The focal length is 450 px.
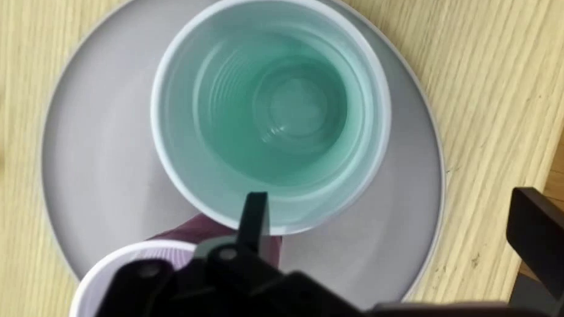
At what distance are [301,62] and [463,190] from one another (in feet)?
0.441

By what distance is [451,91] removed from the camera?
10.91 inches

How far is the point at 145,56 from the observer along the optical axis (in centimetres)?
30.2

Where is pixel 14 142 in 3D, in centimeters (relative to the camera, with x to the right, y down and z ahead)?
(-18.8, -1.2, 32.6)

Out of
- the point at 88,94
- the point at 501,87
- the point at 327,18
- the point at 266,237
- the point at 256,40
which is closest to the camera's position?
the point at 266,237

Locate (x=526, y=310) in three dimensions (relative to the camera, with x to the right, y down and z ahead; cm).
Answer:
(5.2, 3.2, 9.2)

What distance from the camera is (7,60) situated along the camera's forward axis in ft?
1.042

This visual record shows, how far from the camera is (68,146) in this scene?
0.313m

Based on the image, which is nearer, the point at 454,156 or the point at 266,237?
the point at 266,237

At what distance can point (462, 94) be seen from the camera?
27.6cm

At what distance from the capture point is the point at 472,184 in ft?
0.937

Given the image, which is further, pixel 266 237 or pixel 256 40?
pixel 256 40

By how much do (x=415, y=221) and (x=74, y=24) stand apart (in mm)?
263

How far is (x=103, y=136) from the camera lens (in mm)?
313

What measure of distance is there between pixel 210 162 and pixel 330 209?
6.3 centimetres

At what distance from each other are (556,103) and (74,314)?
0.936 feet

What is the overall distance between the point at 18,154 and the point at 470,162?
1.022 ft

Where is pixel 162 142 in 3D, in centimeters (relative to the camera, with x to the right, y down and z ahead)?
(-5.0, -0.7, 19.0)

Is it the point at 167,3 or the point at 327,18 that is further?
the point at 167,3

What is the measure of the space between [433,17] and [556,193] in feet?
2.983

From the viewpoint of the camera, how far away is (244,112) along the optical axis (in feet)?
0.875

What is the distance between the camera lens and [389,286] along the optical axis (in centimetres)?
30.3

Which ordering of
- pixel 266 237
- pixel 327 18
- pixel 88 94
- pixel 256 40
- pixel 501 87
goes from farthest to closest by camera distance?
pixel 88 94, pixel 501 87, pixel 256 40, pixel 327 18, pixel 266 237
